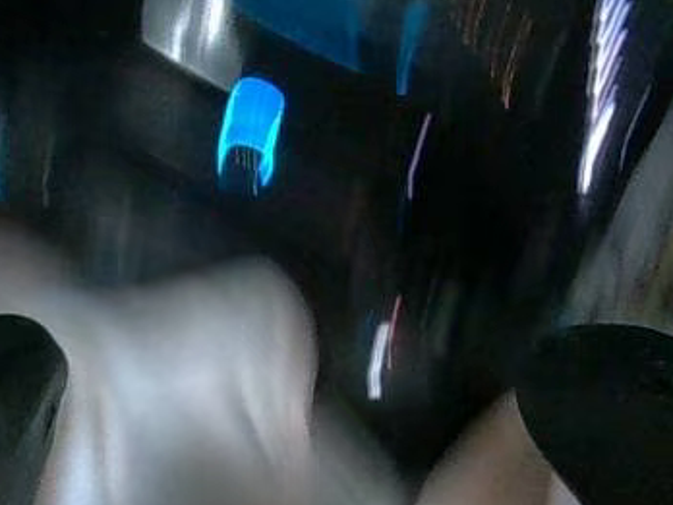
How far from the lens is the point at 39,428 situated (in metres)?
0.091

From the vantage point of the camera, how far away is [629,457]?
3.54 inches

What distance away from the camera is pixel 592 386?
0.090m

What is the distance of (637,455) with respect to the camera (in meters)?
0.088

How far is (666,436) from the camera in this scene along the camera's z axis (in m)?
0.084
